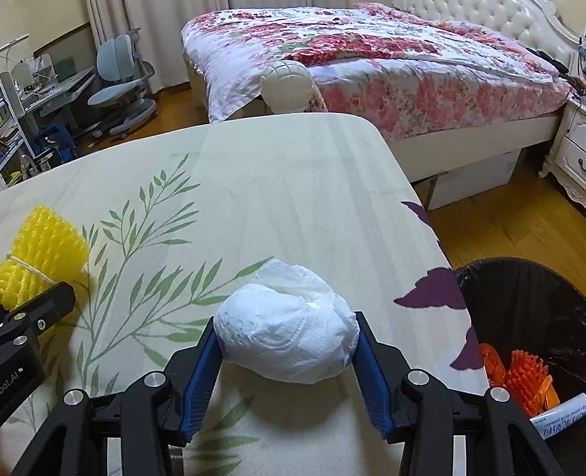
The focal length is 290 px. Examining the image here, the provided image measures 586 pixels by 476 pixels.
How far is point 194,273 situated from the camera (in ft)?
0.515

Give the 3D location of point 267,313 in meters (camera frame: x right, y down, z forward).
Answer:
(-0.008, 0.024, 0.090)

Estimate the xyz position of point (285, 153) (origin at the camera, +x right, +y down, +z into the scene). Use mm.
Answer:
(-6, -71, 236)

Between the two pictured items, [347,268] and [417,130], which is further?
[417,130]

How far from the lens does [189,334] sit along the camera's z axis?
0.131 metres

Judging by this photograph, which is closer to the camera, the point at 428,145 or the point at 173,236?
the point at 173,236

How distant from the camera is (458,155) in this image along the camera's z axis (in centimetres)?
83.4

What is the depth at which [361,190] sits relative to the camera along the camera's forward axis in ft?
0.657

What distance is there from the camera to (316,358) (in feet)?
0.287

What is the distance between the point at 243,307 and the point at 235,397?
0.163 feet

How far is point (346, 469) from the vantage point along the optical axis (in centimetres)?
8.8

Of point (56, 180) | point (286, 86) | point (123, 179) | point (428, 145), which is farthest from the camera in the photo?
point (428, 145)

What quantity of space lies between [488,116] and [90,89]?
2.862 m

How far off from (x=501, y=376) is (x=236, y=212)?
28.0 centimetres

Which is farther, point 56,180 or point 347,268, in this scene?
point 56,180

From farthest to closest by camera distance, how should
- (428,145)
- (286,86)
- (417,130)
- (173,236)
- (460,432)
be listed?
(428,145)
(417,130)
(286,86)
(173,236)
(460,432)

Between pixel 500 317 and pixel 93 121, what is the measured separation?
10.014ft

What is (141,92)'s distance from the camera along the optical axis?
209.2cm

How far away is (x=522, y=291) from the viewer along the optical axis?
227mm

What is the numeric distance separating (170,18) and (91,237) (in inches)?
107.13

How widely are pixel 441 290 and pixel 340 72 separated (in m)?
0.510

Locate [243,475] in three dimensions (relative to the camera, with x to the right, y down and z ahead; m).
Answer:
(-0.019, 0.095, 0.087)

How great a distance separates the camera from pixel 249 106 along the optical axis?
20.06 inches
